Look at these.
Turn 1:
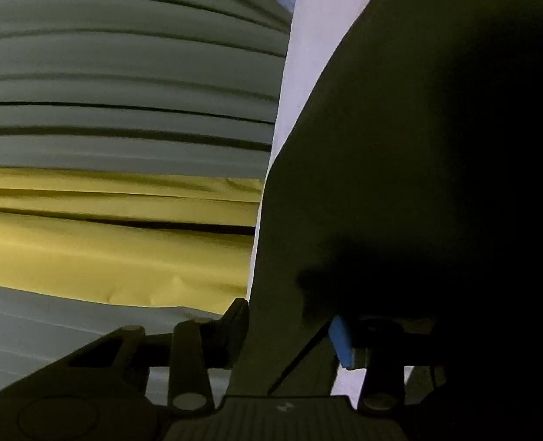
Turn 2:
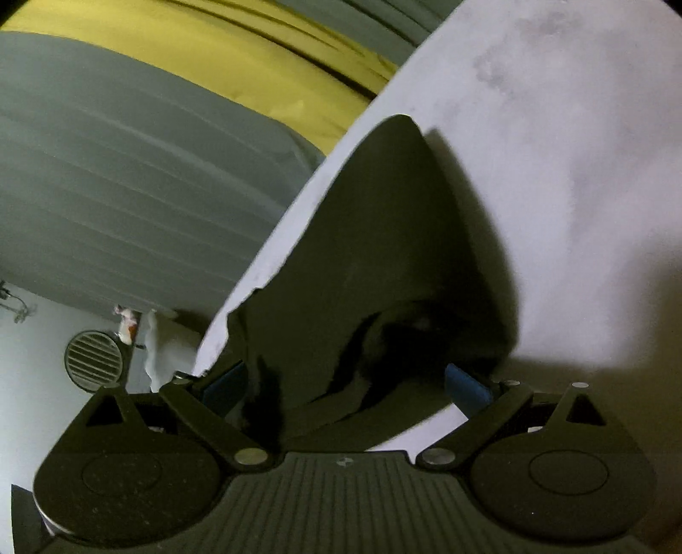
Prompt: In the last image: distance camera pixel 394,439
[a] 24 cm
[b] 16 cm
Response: [b] 16 cm

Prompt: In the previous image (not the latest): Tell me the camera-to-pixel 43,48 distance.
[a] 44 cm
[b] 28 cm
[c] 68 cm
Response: [c] 68 cm

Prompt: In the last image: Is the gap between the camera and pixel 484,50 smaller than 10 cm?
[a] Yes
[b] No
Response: [b] No

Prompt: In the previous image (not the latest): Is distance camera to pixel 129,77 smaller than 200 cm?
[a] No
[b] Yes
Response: [b] Yes

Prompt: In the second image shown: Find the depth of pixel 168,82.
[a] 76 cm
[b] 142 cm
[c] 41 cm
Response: [a] 76 cm

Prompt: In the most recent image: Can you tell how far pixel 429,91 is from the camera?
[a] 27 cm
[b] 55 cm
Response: [a] 27 cm

